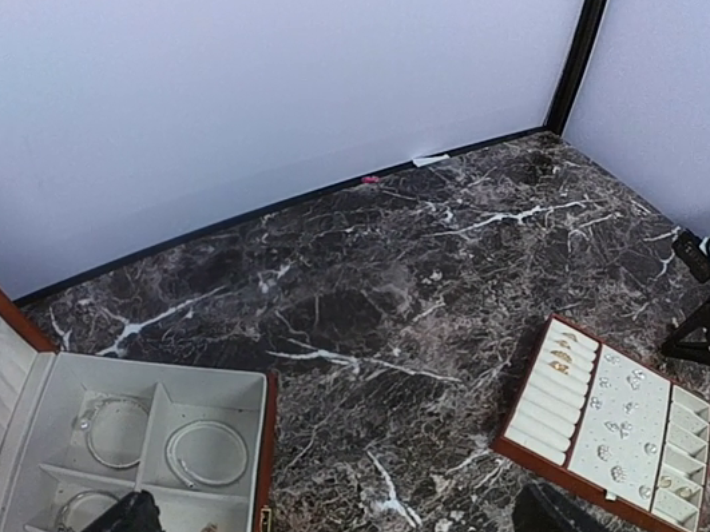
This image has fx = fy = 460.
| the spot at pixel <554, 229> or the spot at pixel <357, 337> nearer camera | the spot at pixel <357, 337> |
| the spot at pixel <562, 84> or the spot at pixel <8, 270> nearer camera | the spot at pixel <8, 270> |
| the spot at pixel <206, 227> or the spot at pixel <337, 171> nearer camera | the spot at pixel <206, 227> |
